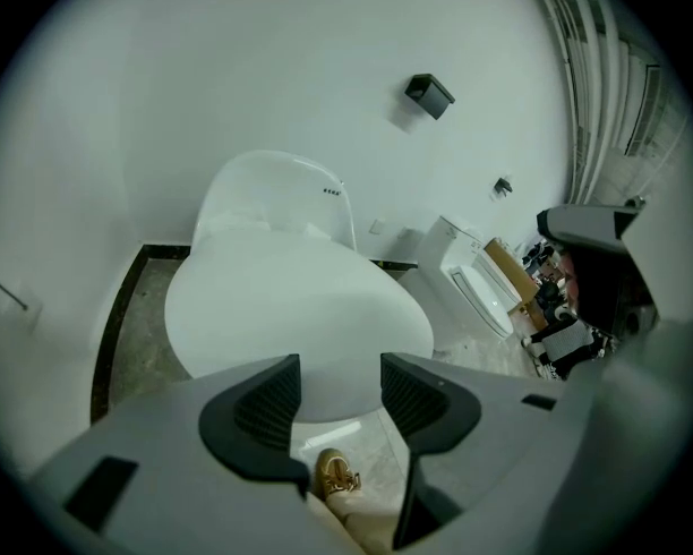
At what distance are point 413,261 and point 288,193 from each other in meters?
1.268

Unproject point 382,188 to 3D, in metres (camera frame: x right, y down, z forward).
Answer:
(0.184, -0.453, 0.805)

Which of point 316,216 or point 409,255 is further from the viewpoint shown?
point 409,255

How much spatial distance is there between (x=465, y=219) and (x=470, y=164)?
1.686 ft

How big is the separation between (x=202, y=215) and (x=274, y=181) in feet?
0.619

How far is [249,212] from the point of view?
38.2 cm

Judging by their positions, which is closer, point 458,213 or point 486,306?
point 486,306

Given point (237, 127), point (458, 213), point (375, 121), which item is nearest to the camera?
point (237, 127)

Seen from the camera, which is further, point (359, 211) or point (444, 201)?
point (444, 201)

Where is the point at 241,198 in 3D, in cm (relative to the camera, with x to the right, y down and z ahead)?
(-25.3, -19.1, 35.2)

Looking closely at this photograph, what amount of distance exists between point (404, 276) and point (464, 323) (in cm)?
50.0

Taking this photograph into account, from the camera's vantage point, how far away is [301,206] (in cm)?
43.8

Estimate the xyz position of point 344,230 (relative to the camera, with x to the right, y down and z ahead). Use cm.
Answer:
(-0.5, -13.9, 49.4)

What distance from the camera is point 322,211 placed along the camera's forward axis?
18.30 inches

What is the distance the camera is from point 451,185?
0.914 m

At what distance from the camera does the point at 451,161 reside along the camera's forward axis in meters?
0.778

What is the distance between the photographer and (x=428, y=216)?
1.072 metres

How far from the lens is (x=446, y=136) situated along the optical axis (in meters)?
0.654

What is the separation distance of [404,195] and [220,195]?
0.878 m

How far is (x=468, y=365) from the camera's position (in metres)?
1.040

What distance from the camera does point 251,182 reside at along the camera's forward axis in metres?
0.345

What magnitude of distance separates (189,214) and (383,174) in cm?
90.6

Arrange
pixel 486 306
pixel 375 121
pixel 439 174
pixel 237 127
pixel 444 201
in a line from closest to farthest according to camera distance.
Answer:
1. pixel 237 127
2. pixel 375 121
3. pixel 486 306
4. pixel 439 174
5. pixel 444 201
